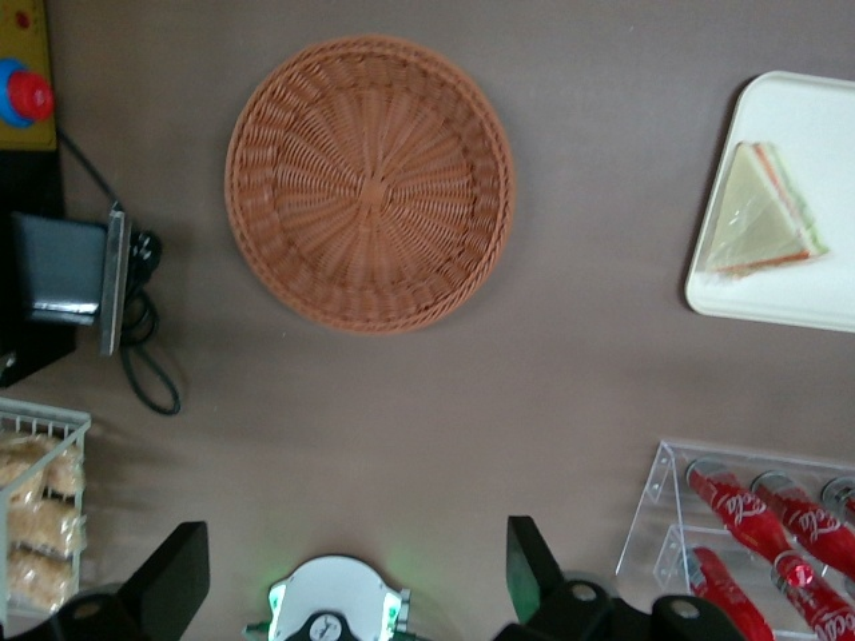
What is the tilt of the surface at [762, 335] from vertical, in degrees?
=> 90
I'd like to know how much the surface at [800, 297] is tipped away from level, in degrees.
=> 0
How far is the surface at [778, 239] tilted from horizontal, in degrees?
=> 0
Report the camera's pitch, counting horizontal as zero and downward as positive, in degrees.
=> 73
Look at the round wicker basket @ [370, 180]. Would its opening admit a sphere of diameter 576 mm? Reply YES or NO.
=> NO.
